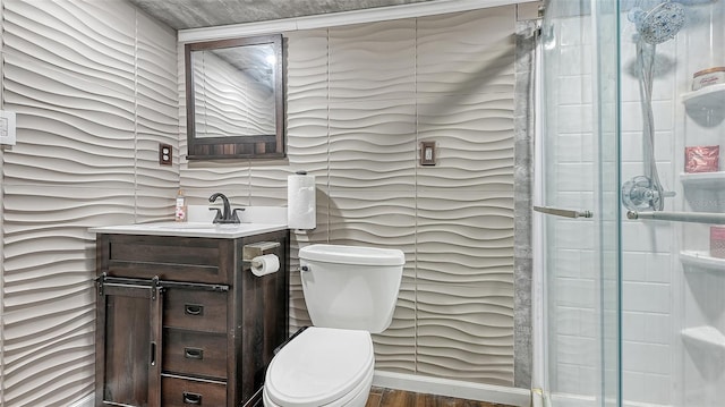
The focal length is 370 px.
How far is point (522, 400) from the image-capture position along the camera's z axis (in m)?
1.91

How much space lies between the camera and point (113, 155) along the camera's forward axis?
1.95m

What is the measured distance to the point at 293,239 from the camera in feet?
7.23

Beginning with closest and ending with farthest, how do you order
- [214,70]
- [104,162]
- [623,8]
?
[623,8]
[104,162]
[214,70]

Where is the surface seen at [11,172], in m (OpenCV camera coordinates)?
(-1.42, -0.12, 1.48)

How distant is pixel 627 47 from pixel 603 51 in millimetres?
99

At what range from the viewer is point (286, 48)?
2.21m

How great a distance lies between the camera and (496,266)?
195 cm

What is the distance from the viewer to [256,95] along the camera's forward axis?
2.23 m

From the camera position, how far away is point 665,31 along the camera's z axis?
90 cm

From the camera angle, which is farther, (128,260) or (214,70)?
(214,70)

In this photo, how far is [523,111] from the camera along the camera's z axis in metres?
1.92

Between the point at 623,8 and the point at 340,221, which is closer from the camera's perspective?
the point at 623,8

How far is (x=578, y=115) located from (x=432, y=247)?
1001mm

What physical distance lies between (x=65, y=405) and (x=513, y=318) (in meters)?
2.22

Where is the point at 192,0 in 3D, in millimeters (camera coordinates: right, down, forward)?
(-937, -1114, 2010)

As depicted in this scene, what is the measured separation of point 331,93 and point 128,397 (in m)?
1.88

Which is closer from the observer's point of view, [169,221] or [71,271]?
[71,271]

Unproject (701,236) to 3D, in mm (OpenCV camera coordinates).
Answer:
(789, 76, 850)

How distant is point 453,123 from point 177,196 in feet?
5.85

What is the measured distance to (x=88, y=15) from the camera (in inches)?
71.3

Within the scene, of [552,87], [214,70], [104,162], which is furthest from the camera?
[214,70]

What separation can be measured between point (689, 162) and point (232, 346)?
173 cm
